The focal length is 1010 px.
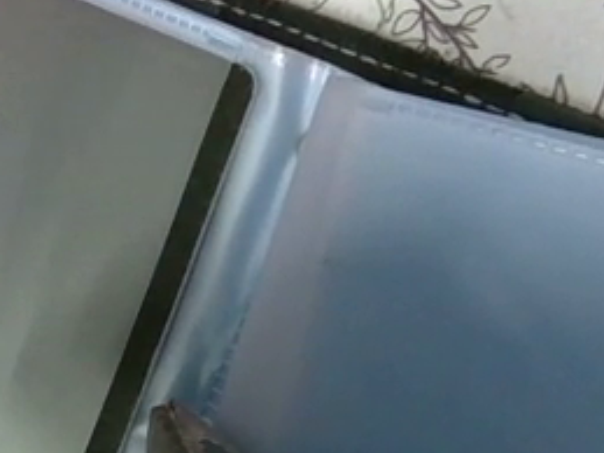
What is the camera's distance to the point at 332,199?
0.131 meters

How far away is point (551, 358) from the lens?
0.119 m

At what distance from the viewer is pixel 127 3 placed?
14.4 centimetres

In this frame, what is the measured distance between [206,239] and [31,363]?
0.039 m

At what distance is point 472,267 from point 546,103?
22 mm

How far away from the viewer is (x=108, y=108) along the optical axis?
0.479 feet

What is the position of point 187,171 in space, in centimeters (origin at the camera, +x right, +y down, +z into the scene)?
(-1.6, -0.8, 14.1)

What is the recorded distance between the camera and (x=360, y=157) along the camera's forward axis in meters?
0.129

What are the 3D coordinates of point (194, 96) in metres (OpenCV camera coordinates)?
(-0.015, -0.018, 0.140)

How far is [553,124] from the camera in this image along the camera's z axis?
5.03 inches

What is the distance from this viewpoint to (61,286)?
15.2 cm

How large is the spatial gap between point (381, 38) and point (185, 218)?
1.36 inches

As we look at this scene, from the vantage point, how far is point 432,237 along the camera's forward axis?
0.408 feet

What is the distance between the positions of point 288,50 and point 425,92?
1.9 centimetres

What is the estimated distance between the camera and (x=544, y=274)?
0.119 m

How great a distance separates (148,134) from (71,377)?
4.0cm

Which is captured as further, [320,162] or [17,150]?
[17,150]

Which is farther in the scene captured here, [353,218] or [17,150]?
[17,150]

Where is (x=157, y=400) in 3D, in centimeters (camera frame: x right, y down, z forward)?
(-2.1, 2.5, 14.6)

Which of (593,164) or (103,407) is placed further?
(103,407)
